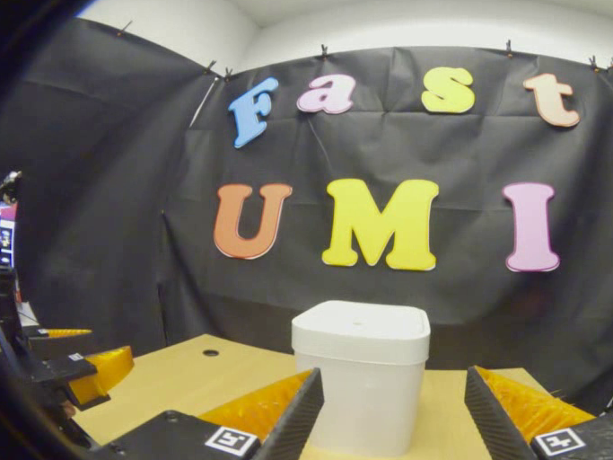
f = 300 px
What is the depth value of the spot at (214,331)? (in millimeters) 1020 mm
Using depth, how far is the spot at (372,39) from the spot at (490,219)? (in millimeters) 1064 mm
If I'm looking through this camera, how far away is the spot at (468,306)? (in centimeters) 68.0 cm
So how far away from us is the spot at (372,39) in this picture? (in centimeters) 103.7 cm
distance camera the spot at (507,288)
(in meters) 0.634 m
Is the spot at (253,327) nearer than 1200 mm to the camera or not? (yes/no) yes
